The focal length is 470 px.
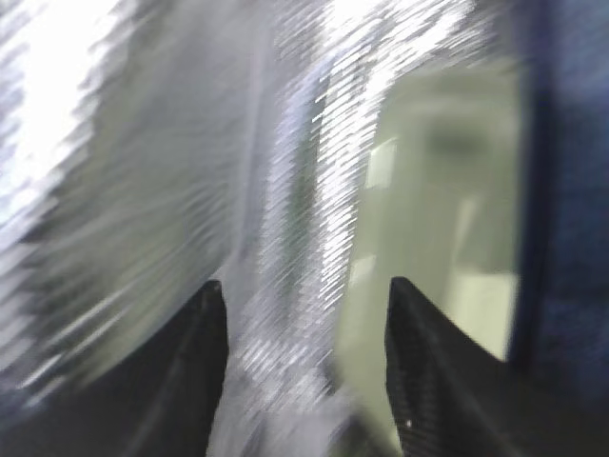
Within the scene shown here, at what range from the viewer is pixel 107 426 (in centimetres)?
6.2

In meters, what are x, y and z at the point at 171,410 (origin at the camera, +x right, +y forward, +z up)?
(-0.021, 0.074, -0.031)

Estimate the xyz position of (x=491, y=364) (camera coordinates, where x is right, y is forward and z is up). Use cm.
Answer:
(3.2, 8.0, -2.6)

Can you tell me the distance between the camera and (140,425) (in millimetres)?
62

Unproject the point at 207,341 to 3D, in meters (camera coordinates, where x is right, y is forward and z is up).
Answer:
(-0.021, 0.098, -0.027)

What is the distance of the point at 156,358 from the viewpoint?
0.081 meters

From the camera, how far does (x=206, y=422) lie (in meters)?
0.100

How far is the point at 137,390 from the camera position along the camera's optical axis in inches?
2.80

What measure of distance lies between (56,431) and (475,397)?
0.058 meters

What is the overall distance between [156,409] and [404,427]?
5.5 centimetres

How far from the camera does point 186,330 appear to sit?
90mm

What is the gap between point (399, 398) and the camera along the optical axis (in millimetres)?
105

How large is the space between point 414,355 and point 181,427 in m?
0.045

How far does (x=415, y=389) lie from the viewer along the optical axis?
0.092m

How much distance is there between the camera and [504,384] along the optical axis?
7.4 cm

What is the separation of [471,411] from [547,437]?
0.39 inches
